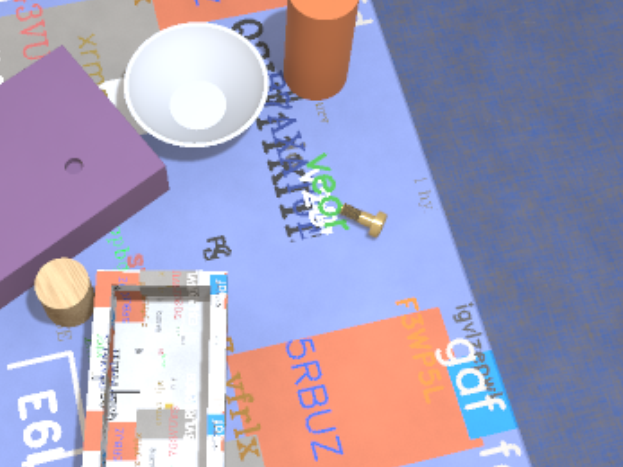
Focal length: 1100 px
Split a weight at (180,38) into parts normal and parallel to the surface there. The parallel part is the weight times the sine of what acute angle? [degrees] 53
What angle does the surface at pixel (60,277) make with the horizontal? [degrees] 0
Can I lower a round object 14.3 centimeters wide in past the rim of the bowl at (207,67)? Nope
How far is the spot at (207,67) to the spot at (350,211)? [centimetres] 12.8
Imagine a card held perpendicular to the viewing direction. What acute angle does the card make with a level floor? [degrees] 23
